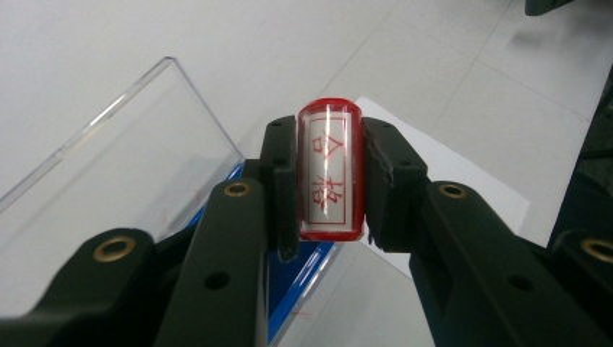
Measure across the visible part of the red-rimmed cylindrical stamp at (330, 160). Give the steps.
Real span ≈ 4.7 cm
Edge pixels: (330, 99), (330, 240)
Apparent span = 240 - 99 = 141 px
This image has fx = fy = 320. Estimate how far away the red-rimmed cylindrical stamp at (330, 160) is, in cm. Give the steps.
Depth = focal length × real span / apparent span = 320 × 4.7 / 141 = 10.7 cm
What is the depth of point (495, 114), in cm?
26.2
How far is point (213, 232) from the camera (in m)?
0.07
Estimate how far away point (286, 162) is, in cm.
8.6
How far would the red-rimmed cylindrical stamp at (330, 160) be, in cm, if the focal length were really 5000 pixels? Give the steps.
Depth = focal length × real span / apparent span = 5000 × 4.7 / 141 = 166.7 cm
